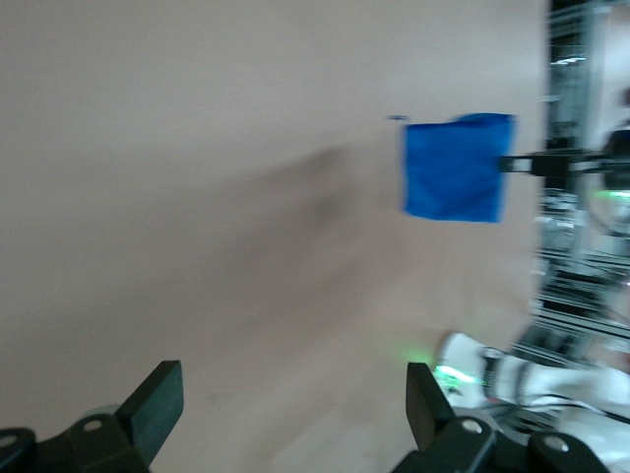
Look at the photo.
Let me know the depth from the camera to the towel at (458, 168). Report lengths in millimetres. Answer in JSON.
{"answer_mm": 534}
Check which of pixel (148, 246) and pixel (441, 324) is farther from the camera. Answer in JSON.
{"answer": "pixel (441, 324)"}
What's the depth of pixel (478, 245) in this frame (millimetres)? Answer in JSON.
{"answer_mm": 1108}
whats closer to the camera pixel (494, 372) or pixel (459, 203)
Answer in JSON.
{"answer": "pixel (459, 203)"}
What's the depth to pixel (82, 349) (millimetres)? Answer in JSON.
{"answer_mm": 440}
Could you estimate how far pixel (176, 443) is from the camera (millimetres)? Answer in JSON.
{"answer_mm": 536}
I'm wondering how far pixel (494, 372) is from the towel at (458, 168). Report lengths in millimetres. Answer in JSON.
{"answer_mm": 664}
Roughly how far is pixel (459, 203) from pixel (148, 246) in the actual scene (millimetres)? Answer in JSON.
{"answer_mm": 427}
